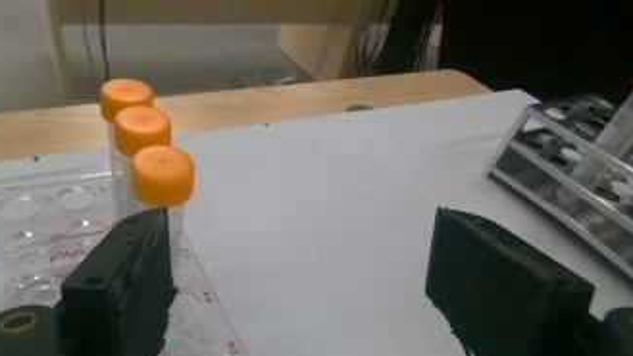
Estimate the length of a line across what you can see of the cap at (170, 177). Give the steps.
Actual size ≈ 2.0 cm
Endpoints: (131, 177), (193, 177)
Size in the image = 193 - 131 = 62 px
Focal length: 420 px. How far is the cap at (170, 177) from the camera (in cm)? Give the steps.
Depth = focal length · actual size / size in the image = 420 · 2.0 / 62 = 13.5 cm
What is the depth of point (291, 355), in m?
0.23
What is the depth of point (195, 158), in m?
0.34
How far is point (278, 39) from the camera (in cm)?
229.3
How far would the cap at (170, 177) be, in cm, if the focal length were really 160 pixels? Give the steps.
Depth = focal length · actual size / size in the image = 160 · 2.0 / 62 = 5.2 cm
